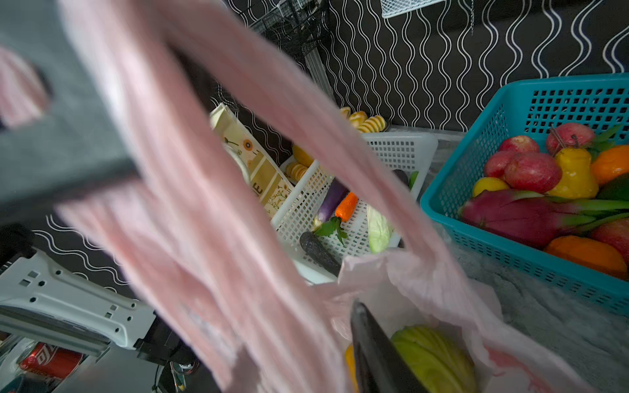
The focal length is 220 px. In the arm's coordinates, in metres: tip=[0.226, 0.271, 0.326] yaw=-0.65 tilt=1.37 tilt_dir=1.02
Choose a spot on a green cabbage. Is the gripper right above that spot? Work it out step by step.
Green cabbage: at (378, 227)
Going straight down, the gripper lands: below the image
Error right in the image ~ 0.044 m
Error up in the image ~ 0.237 m
Image right, in the arm's axes = (cos(yaw), sin(yaw)) = (cos(-0.65), sin(-0.65)) = (0.796, -0.605)
Image up, in the arm's axes = (-sin(yaw), cos(yaw)) = (0.605, 0.796)
Move = error right * image right + error up * image up = 0.044 * (0.796, -0.605) + 0.237 * (0.605, 0.796) = (0.178, 0.162) m
Goal = tip + move = (0.226, 0.271) + (0.178, 0.162) = (0.404, 0.433) m
Distance to move = sqrt(0.178**2 + 0.162**2) = 0.241 m
Lined up (within 0.02 m)? 0.241 >= 0.02, so no
